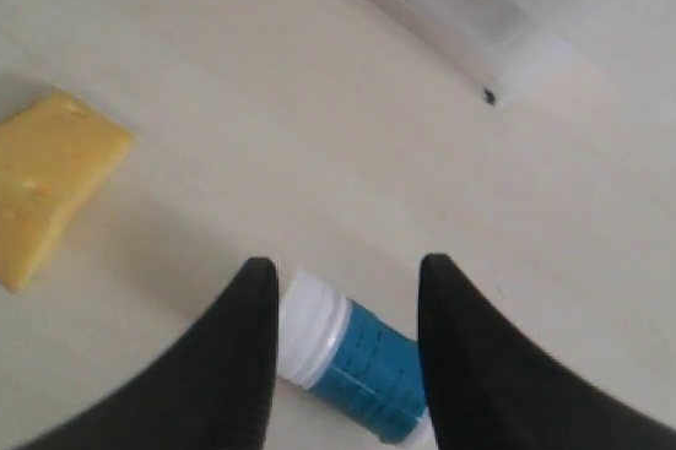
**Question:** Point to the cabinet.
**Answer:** Can't see any cabinet.

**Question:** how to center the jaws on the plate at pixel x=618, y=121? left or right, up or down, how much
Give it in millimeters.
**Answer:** Can't see any plate.

**Question:** is there a bottle here
**Answer:** Yes.

